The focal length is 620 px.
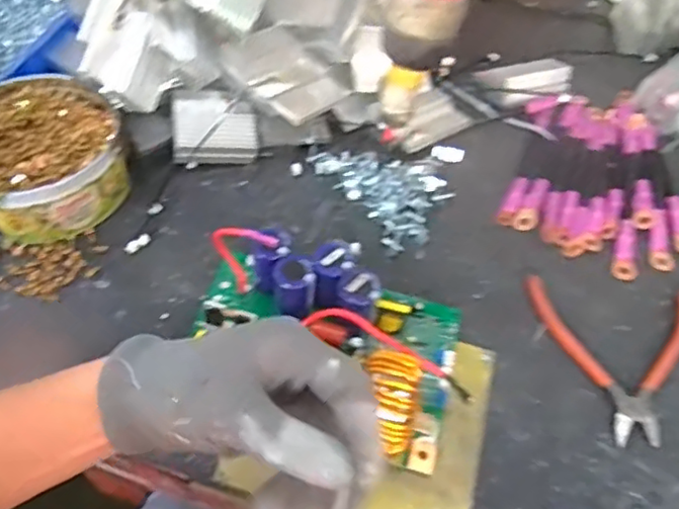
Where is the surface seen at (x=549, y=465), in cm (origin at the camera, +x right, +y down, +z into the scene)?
(14.5, 14.7, 43.4)

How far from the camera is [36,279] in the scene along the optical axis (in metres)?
0.49

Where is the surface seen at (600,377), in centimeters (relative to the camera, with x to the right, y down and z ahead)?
(19.5, 9.3, 47.4)

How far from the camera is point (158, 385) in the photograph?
275 millimetres

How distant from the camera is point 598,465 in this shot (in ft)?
1.43

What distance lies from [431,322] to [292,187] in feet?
0.62

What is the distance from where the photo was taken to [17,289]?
1.603 feet

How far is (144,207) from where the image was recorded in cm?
55.1

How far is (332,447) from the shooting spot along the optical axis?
0.26 m

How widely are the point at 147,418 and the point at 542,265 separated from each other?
37.6 cm

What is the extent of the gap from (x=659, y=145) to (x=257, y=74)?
406 mm

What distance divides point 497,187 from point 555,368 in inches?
7.41

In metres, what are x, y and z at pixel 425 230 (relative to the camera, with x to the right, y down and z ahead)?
(0.075, -0.021, 0.550)

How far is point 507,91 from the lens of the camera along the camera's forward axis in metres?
0.64

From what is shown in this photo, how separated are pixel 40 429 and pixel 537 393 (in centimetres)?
34.0

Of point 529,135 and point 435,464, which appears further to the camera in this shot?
point 529,135

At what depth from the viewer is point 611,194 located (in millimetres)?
583

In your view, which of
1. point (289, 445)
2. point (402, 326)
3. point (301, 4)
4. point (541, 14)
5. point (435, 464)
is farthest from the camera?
point (541, 14)

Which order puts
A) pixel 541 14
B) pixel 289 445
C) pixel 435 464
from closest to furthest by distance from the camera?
pixel 289 445 < pixel 435 464 < pixel 541 14

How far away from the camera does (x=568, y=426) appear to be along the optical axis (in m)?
0.45

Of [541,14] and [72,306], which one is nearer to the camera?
[72,306]

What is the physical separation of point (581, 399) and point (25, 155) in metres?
0.51

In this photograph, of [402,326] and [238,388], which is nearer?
[238,388]
